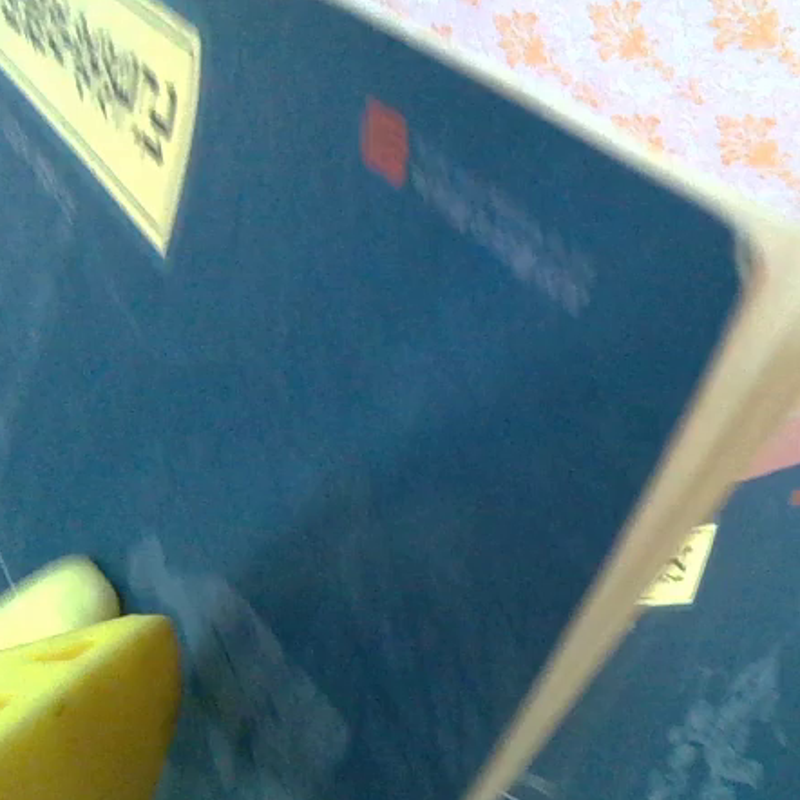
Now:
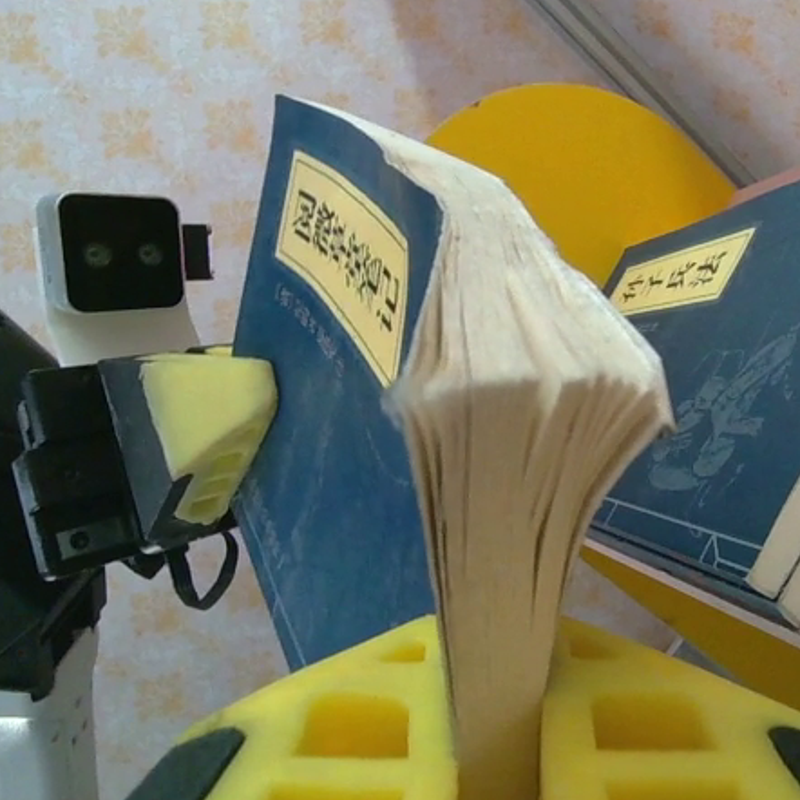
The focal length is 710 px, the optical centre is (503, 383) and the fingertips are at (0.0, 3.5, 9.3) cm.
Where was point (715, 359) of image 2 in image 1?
[699, 678]
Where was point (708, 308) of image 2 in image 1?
[683, 613]
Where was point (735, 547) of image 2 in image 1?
out of view
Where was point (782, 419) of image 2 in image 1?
[781, 767]
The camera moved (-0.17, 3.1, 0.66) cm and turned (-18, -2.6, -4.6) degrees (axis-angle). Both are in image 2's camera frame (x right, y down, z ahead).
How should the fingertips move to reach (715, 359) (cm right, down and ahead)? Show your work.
Same point in image 1: (699, 678)
Lens distortion: small
With the camera's turn undone = (699, 678) rotated by (18, 2.6, 4.6) degrees = (703, 457)
Disparity in y = 457 - 359 = 98 px
Pixels from centre = 457 - 383 = 74 px
Depth = (focal length · move down - pixels from centre · move ahead) / disparity = (710 · 3.1 - 74 · 0.66) / 98 = (2201 - 48.84) / 98 = 2152.16 / 98 = 22.0 cm
Right of the camera = (x - centre x) · depth / focal length = (715 - 503) · 22.0 / 710 = 6.6 cm
Down from the camera = (y - centre y) · depth / focal length = (359 - 383) · 22.0 / 710 = -0.7 cm
From the fingertips = (right, down, depth) - fingertips = (6.6, -0.7, 22.0) - (0.0, 3.5, 9.3) = (6.6, -4.2, 12.7) cm
Between the fingers? no
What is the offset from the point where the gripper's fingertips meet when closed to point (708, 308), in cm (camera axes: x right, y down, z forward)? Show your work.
Same point in image 1: (683, 613)
Lens distortion: small
With the camera's turn undone = (683, 613) rotated by (18, 2.6, 4.6) degrees = (698, 398)
Disparity in y = 398 - 308 = 90 px
Pixels from centre = 398 - 383 = 15 px
Depth = (focal length · move down - pixels from centre · move ahead) / disparity = (710 · 3.1 - 15 · 0.66) / 90 = (2201 - 9.9) / 90 = 2191.1 / 90 = 24.3 cm
Right of the camera = (x - centre x) · depth / focal length = (708 - 503) · 24.3 / 710 = 7.0 cm
Down from the camera = (y - centre y) · depth / focal length = (308 - 383) · 24.3 / 710 = -2.6 cm
From the fingertips = (right, down, depth) - fingertips = (7.0, -2.6, 24.3) - (0.0, 3.5, 9.3) = (7.0, -6.1, 15.0) cm
Between the fingers? no
